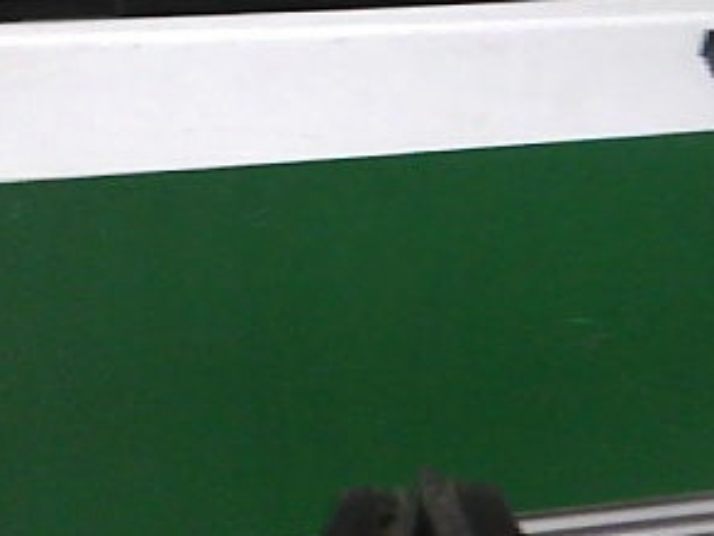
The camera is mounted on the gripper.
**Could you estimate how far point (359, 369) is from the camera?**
~14.4 inches.

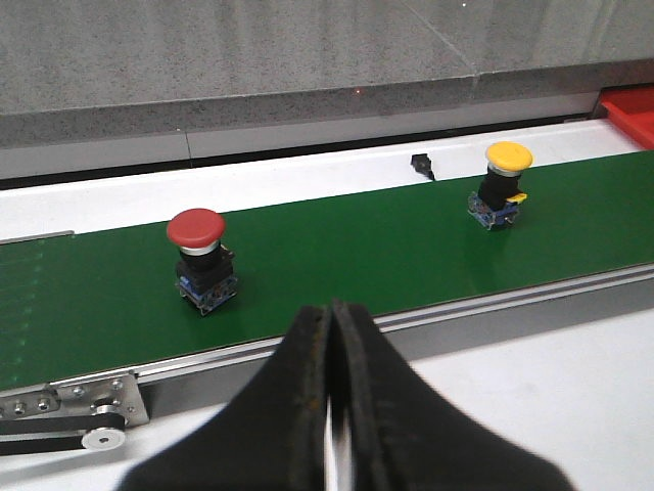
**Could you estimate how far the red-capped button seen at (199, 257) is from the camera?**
~13.7 inches.

